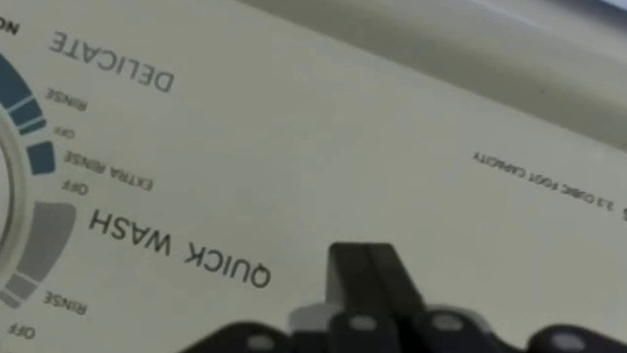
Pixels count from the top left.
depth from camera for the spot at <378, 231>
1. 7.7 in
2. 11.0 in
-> 1
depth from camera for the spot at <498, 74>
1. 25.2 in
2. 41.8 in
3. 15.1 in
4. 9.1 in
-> 4
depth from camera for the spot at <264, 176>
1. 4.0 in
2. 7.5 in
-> 2
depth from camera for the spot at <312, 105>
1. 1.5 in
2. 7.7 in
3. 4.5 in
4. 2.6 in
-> 2
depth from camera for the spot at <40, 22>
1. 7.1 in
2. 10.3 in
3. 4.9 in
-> 1
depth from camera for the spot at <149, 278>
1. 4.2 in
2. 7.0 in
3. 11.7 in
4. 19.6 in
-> 2
